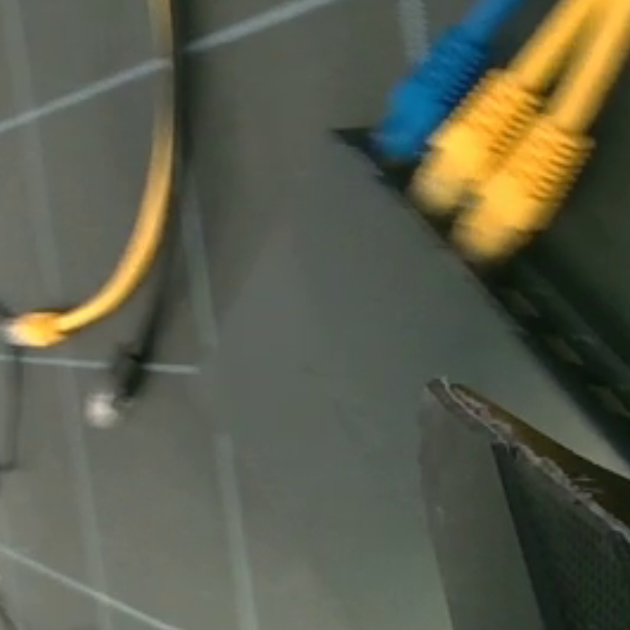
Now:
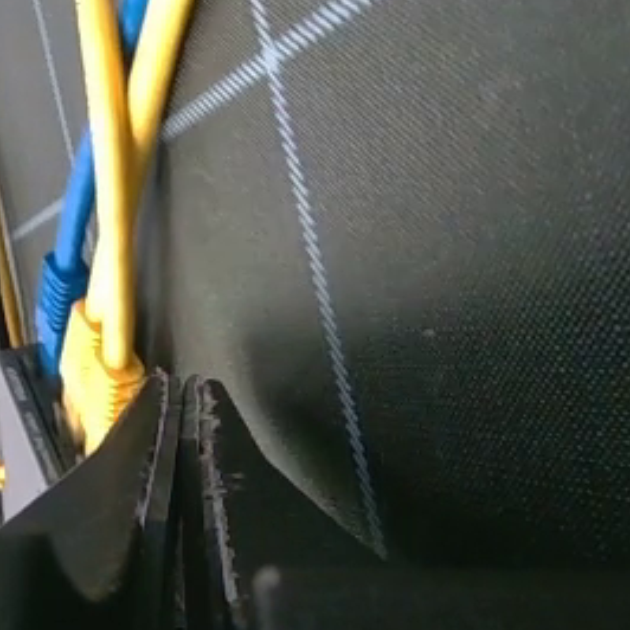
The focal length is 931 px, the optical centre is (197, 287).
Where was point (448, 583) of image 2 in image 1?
on the gripper
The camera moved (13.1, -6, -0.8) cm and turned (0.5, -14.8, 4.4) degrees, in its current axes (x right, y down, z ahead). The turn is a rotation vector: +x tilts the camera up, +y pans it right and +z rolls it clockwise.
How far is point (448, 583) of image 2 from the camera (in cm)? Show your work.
Match in image 1: it moves with the camera, so can't triangulate
Depth by eye ≈ 3.3 cm
